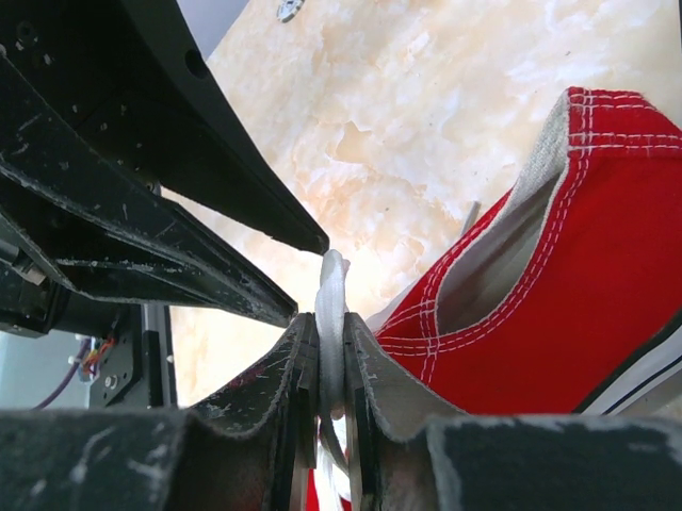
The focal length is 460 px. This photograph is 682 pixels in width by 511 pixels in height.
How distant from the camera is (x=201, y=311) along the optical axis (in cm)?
40.0

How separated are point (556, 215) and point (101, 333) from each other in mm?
484

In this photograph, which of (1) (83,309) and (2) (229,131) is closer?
(2) (229,131)

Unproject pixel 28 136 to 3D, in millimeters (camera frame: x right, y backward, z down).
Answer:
(-75, -110, -29)

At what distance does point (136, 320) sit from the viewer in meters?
0.470

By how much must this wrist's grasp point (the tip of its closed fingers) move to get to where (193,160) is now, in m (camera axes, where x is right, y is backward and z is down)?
(-0.048, -0.014, -0.055)

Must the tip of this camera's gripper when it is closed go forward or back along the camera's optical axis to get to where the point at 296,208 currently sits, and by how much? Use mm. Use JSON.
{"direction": "forward", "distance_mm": 23}

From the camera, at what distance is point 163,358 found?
0.424 meters

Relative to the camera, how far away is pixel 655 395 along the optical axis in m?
0.163

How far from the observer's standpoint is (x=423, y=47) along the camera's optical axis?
30.5 cm

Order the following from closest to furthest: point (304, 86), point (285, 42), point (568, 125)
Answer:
point (568, 125)
point (304, 86)
point (285, 42)

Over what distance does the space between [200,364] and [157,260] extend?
23.5 cm

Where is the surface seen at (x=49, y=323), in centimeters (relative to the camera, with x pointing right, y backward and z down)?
(-27.8, -43.6, 6.5)

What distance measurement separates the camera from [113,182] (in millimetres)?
125

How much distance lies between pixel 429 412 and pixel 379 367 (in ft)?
0.079

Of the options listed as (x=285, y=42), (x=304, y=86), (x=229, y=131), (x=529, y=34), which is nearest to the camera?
(x=229, y=131)

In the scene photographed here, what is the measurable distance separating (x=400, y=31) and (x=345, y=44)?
59 mm

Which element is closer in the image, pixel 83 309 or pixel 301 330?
pixel 301 330

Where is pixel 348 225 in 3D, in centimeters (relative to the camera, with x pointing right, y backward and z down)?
(0.5, -30.3, -2.0)

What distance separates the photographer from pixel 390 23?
1.107 ft

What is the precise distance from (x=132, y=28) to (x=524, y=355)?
149mm

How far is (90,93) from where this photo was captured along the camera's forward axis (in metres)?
0.137

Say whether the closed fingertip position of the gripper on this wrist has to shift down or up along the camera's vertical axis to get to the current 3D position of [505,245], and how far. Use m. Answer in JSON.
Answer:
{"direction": "up", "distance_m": 0.025}

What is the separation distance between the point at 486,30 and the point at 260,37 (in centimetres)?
29.0

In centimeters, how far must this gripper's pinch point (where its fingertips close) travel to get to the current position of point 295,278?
17.8

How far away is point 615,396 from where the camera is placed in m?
0.141

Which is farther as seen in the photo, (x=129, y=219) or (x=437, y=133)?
(x=437, y=133)
